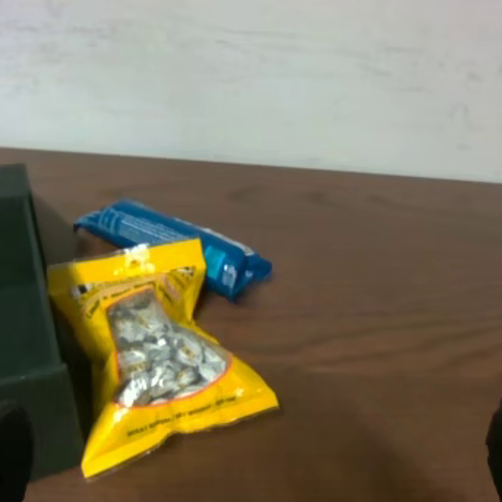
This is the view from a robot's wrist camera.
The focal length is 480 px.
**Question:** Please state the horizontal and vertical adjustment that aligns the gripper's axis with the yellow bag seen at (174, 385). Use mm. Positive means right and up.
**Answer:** -47, -105

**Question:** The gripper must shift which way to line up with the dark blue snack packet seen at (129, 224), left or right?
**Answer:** left

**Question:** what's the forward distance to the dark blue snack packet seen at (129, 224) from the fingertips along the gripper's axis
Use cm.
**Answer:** 30.9

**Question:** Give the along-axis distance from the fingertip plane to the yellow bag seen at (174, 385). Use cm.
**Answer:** 14.4

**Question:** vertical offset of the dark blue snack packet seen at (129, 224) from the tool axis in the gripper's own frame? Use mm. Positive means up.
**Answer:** -69

